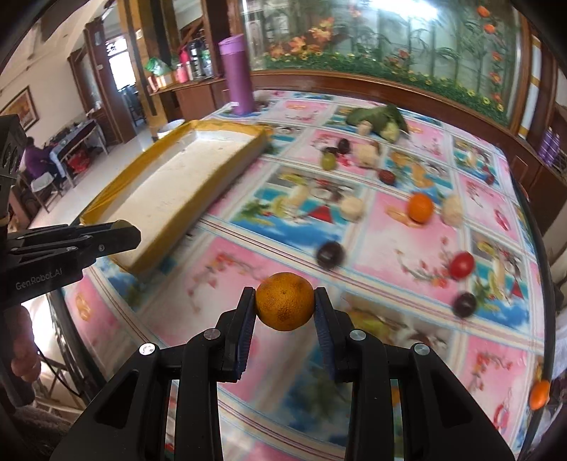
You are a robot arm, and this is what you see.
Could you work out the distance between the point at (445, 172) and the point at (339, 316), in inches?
14.3 inches
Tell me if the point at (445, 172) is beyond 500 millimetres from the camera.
No
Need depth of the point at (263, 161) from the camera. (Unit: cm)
32.4 centimetres
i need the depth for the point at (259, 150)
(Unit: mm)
323 millimetres
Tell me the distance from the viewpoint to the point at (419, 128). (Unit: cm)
37.2 centimetres
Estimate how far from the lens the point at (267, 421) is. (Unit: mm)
117 millimetres
